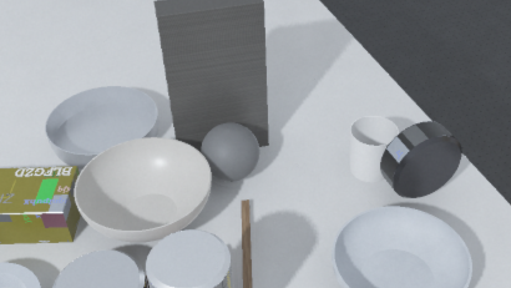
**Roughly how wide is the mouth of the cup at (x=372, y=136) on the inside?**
Around 51 millimetres.

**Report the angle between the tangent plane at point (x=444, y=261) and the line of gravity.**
Around 56°.

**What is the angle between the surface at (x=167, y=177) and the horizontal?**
Around 36°.

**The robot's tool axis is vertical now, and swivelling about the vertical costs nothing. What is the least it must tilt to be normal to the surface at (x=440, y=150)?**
Around 90°.

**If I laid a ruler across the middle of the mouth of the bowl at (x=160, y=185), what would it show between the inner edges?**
Around 139 millimetres.

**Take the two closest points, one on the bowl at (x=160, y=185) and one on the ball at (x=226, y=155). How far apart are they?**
Around 5 millimetres.

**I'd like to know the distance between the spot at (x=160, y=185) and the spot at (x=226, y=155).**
Around 91 millimetres.

